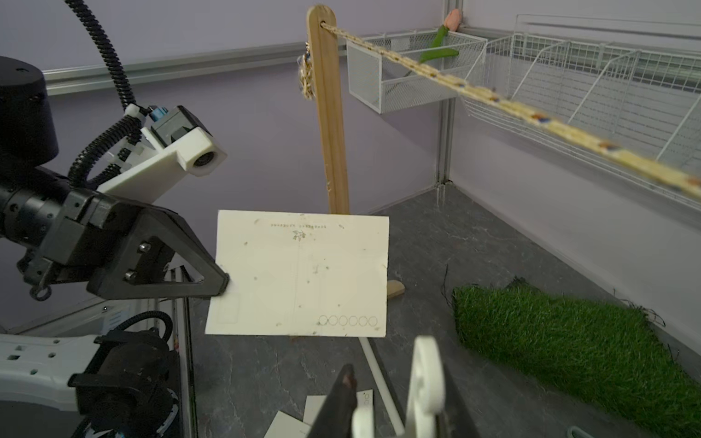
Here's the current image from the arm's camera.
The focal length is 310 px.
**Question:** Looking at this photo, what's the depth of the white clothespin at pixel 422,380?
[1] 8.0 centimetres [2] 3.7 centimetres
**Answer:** [1] 8.0 centimetres

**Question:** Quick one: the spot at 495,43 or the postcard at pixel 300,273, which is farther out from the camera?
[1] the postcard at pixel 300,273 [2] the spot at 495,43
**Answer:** [2] the spot at 495,43

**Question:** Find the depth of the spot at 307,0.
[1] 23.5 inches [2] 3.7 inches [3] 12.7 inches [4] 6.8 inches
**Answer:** [1] 23.5 inches

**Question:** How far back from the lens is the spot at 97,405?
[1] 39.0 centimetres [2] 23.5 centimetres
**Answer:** [1] 39.0 centimetres

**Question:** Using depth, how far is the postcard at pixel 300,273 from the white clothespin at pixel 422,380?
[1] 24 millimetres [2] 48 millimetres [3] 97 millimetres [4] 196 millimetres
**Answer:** [4] 196 millimetres

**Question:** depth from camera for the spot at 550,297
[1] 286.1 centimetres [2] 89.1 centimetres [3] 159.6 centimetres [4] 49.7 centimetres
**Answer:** [4] 49.7 centimetres

